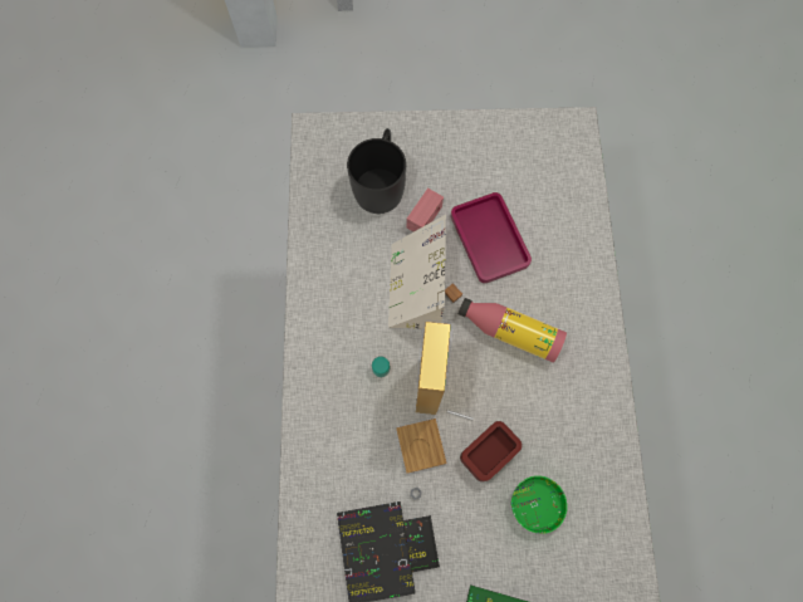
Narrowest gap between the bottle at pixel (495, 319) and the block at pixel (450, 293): 1.3 cm
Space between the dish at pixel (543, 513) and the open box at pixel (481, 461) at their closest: 3.3 cm
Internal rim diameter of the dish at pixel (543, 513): 7.8 cm
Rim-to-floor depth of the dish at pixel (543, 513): 2.1 cm
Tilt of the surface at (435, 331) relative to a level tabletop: 0°
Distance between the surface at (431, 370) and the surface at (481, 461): 24.8 cm
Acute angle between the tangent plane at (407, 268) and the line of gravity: 34°
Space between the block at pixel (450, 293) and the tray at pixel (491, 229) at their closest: 3.9 cm
